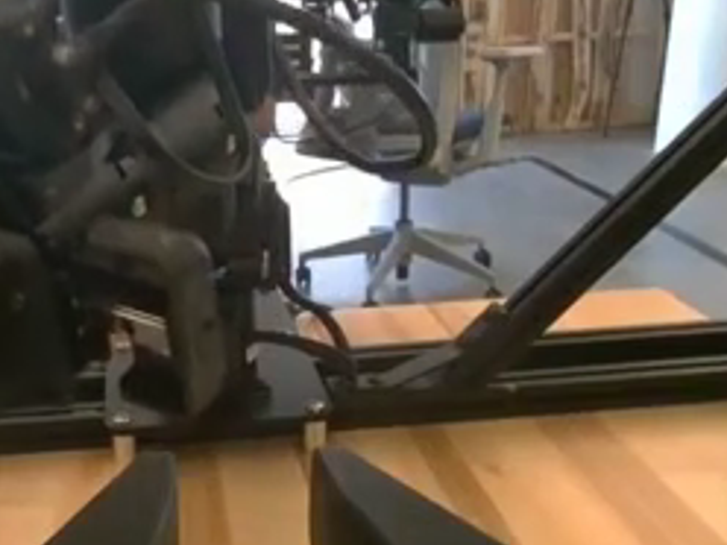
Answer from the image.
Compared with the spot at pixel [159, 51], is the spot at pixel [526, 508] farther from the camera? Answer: Yes.
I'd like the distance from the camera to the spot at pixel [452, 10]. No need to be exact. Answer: 1750 millimetres.
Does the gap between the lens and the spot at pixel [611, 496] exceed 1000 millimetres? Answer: No.
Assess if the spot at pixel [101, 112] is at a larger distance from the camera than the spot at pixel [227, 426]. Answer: No.
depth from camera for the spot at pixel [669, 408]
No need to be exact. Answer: 591 millimetres.
